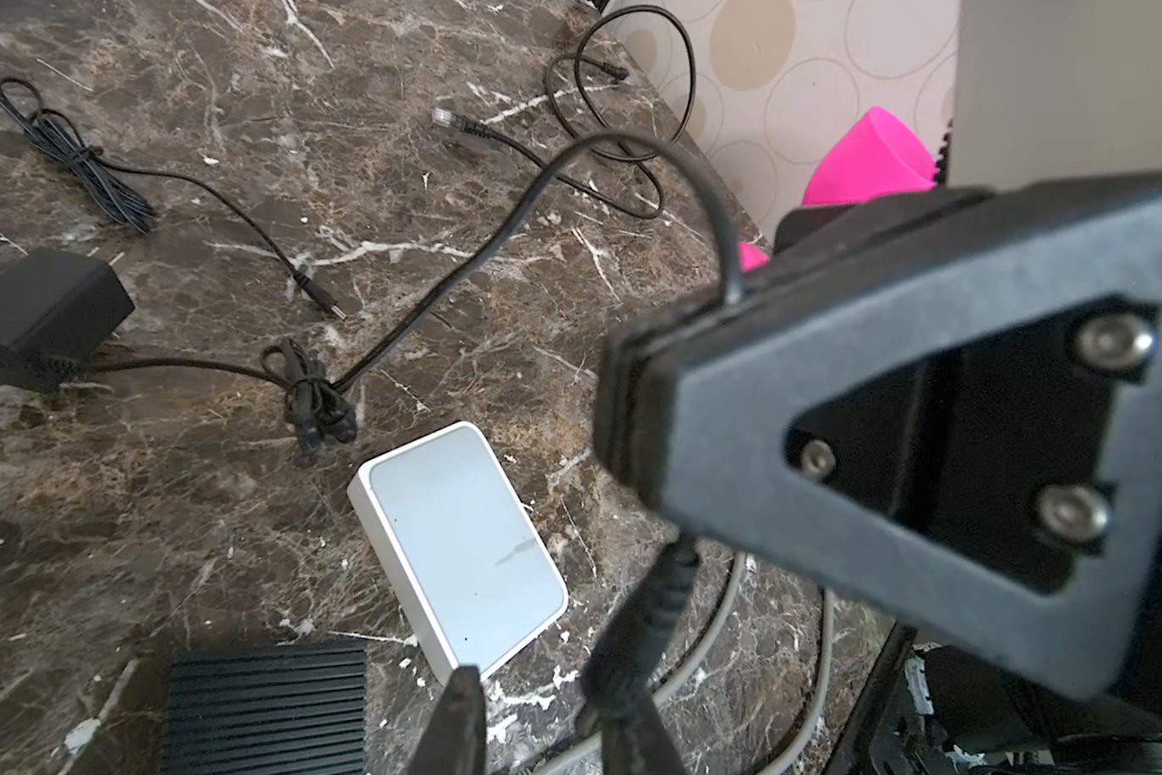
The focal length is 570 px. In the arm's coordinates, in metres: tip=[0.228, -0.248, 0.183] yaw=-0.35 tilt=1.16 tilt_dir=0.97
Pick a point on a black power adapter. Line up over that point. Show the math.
Black power adapter: pixel (33, 324)
Where the gripper would land: (534, 704)
Error right in the image ~ -0.137 m
Error up in the image ~ 0.129 m
Image right, in the arm's axes = (cos(yaw), sin(yaw)) = (cos(-0.35), sin(-0.35)) = (0.939, -0.343)
Image up, in the arm's axes = (-sin(yaw), cos(yaw)) = (0.343, 0.939)
Move = error right * image right + error up * image up = -0.137 * (0.939, -0.343) + 0.129 * (0.343, 0.939) = (-0.084, 0.168) m
New position = tip + move = (0.228, -0.248) + (-0.084, 0.168) = (0.144, -0.080) m
Distance to move = sqrt((-0.084)**2 + 0.168**2) = 0.188 m
Lined up already (within 0.02 m)? 0.188 >= 0.02, so no
